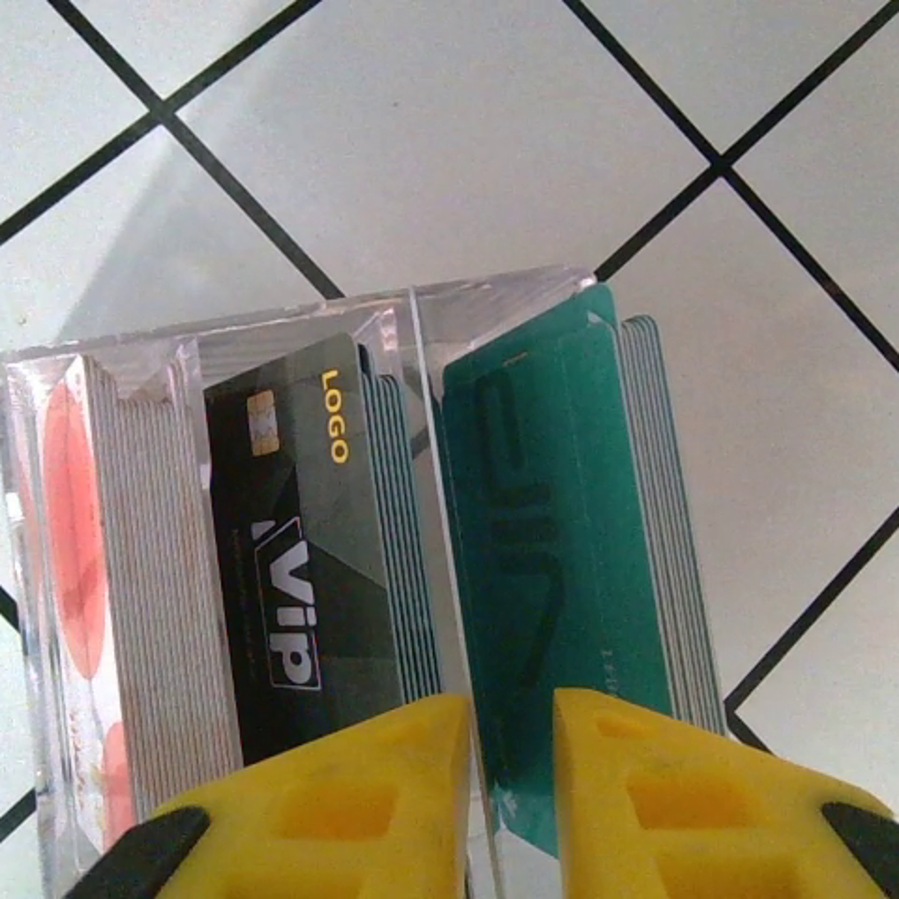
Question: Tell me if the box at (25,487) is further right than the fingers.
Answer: No.

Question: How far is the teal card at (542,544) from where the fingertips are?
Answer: 3.1 cm.

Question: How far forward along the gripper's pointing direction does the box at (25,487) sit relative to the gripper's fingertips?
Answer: 7.3 cm.

